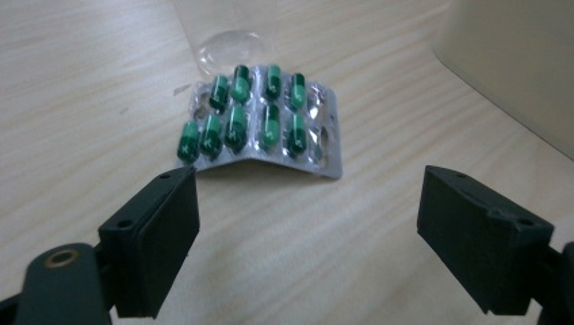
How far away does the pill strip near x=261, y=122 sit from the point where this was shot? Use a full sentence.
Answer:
The depth of the pill strip near x=261, y=122 is 13.0 centimetres.
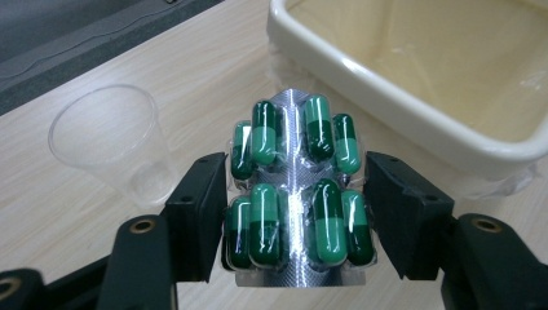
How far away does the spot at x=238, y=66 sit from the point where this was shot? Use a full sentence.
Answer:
The depth of the spot at x=238, y=66 is 35.3 centimetres.
